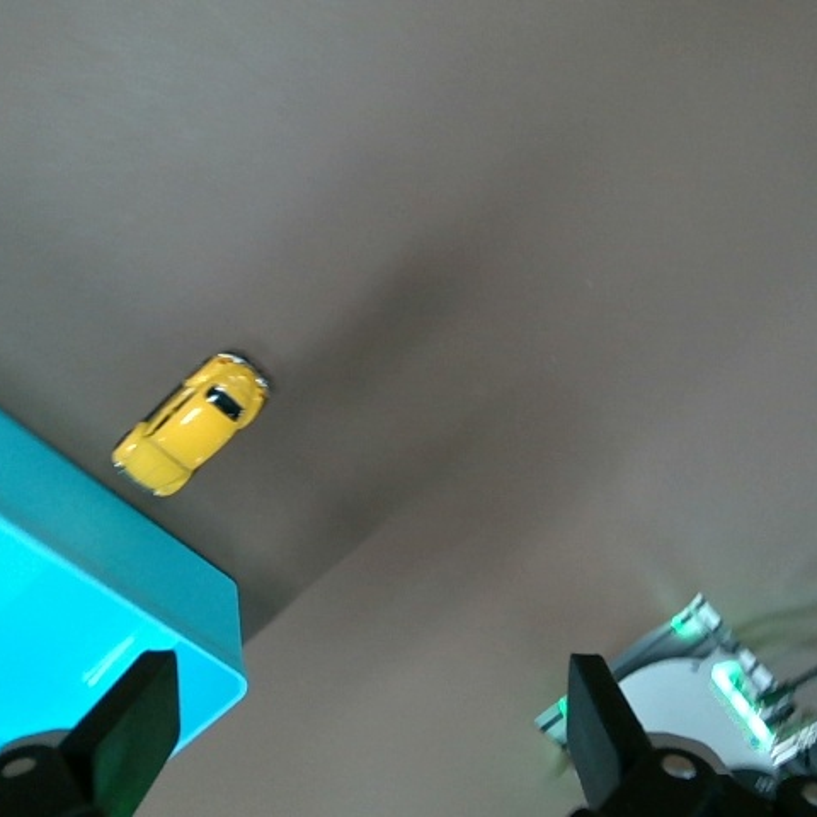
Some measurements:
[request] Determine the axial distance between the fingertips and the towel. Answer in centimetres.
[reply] Not in the image
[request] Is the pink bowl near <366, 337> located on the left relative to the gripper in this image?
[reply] No pink bowl in view
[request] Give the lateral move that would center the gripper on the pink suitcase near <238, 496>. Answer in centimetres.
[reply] Not in view
